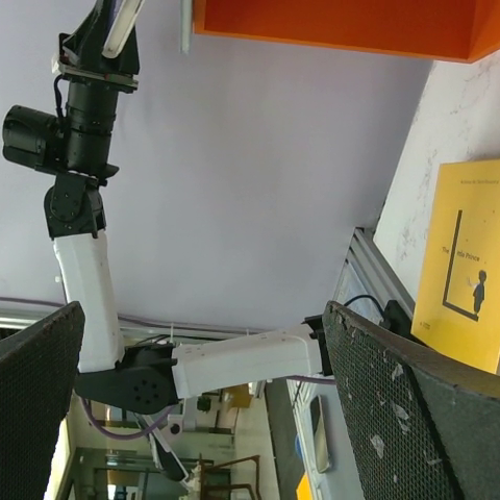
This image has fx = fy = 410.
Q: Which way, left or right, is the wrong direction to pan the camera to centre the yellow book at (488, 202)?
[1] right
[2] left
A: 2
Q: Suppose the picture is rotated 180 degrees. Which side of the gripper would the yellow book at (488, 202) then be on, right or left?
[1] right
[2] left
A: 2
